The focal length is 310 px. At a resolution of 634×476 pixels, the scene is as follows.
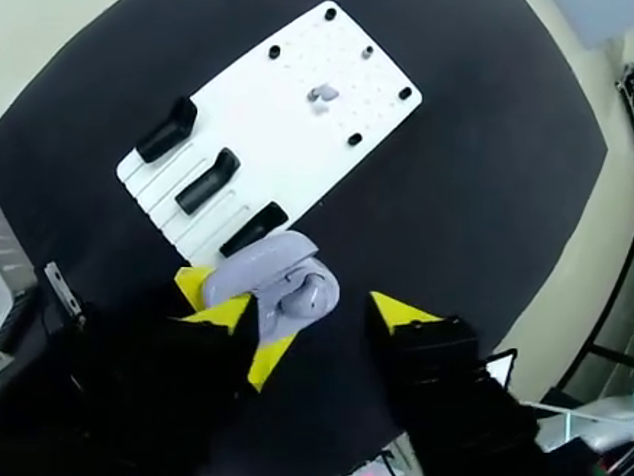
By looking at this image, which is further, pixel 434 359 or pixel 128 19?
pixel 128 19

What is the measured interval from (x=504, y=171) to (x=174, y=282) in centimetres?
40.4

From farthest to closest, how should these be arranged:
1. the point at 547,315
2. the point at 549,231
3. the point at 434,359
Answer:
1. the point at 547,315
2. the point at 549,231
3. the point at 434,359

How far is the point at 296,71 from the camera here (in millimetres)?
272

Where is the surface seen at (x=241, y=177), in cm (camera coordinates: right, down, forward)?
(-7.0, -5.4, 27.4)

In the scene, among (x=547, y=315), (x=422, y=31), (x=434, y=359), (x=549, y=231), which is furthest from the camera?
(x=547, y=315)

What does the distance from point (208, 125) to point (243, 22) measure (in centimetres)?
12.3

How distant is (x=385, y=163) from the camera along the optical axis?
0.995 feet

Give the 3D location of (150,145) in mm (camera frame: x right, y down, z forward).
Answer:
(-147, -75, 231)

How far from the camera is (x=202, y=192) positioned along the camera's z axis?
249 mm

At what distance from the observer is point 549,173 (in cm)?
35.7

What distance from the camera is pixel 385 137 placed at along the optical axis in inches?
11.83

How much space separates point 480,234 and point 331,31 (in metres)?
0.294

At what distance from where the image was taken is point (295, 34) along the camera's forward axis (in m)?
0.267

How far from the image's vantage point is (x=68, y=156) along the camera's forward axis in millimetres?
241

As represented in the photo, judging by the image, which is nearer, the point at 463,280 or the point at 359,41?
the point at 359,41

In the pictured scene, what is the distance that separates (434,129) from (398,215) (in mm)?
107

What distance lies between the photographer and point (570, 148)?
36.7 centimetres

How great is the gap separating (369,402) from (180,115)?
14.46 inches

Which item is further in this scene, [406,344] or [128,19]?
[128,19]

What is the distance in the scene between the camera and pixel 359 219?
0.305 m

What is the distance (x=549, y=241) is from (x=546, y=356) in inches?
52.40

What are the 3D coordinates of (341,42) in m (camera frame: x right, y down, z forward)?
(0.026, -0.205, 0.277)
